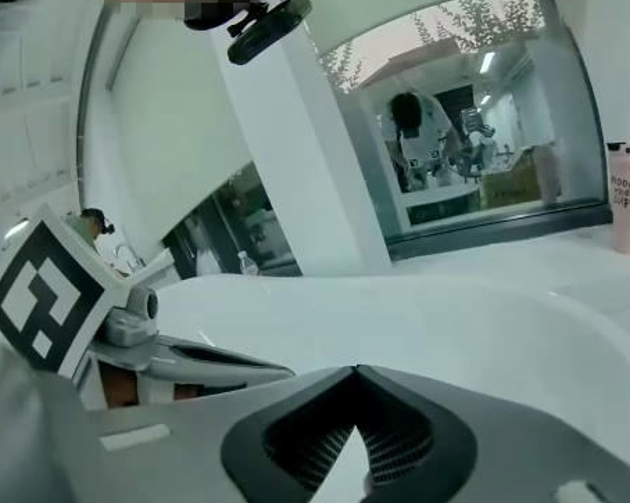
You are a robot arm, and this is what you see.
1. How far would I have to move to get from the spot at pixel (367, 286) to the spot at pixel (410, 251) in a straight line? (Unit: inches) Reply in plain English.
Estimated: 13.4 inches.
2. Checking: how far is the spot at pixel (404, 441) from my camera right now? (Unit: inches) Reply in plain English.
I'd estimate 2.2 inches.
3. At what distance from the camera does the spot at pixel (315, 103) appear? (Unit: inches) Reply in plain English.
Somewhere near 17.7 inches.
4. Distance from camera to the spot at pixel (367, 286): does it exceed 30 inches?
no
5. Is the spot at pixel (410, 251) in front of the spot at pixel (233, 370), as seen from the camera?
no
